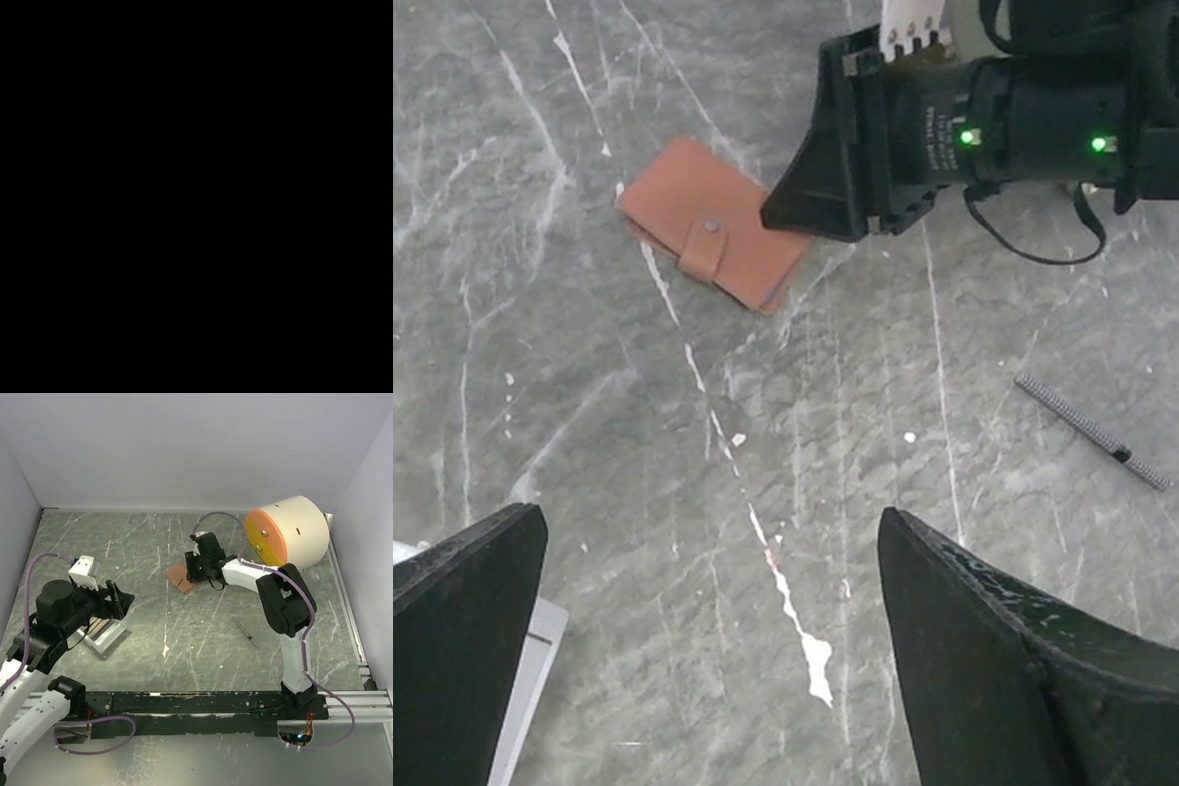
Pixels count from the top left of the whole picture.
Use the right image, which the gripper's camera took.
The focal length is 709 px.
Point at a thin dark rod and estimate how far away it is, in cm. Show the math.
Location: (1091, 433)
Edge pixels: (1019, 376), (1168, 487)
Size in the image = √((1168 − 1019)² + (487 − 376)²) = 186 px
Physical size ≈ 13.0 cm
Distance from the camera = focal length × physical size / size in the image = 709 × 13.0 / 186 = 49.6 cm
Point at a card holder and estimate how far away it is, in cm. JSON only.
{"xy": [712, 247], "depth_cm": 41.7}
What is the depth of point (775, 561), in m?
0.386
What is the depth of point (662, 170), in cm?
43.1
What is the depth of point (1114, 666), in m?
0.073
